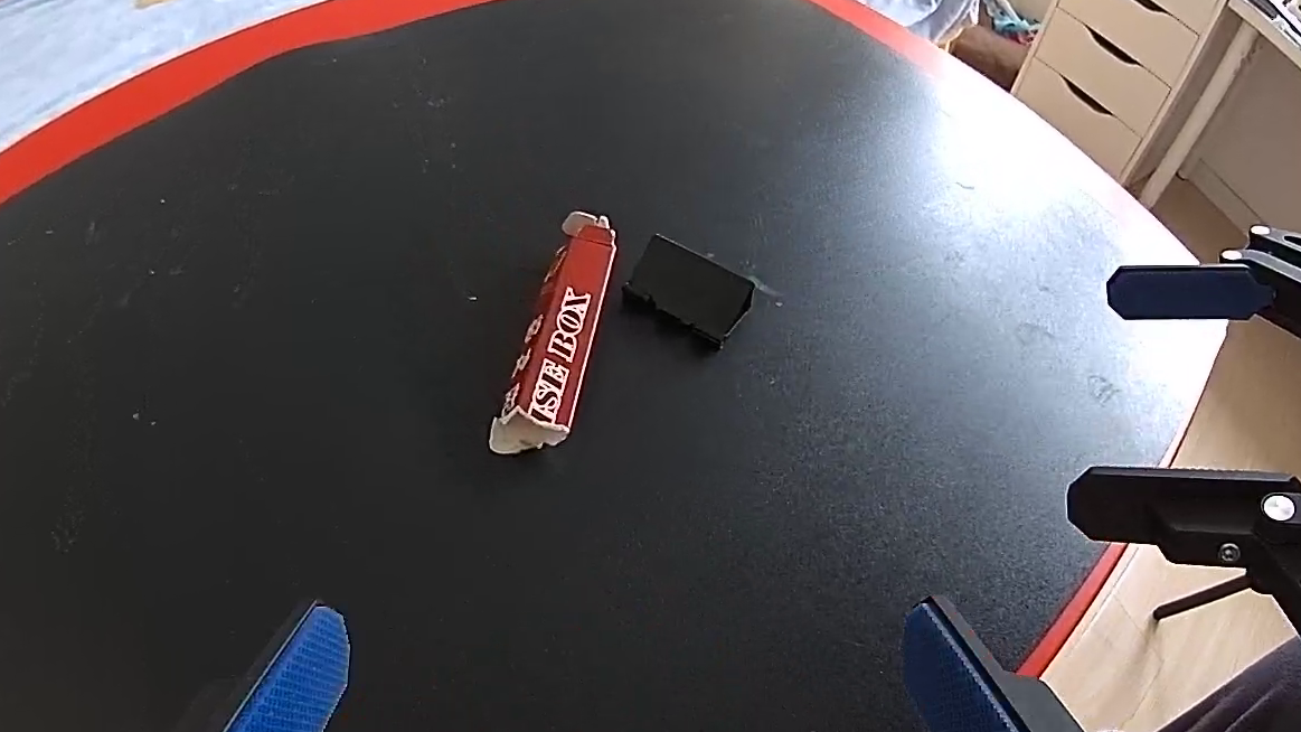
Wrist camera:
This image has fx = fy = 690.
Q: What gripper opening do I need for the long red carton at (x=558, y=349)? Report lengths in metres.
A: about 0.021 metres
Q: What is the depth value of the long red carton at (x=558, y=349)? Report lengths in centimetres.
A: about 20.6 centimetres
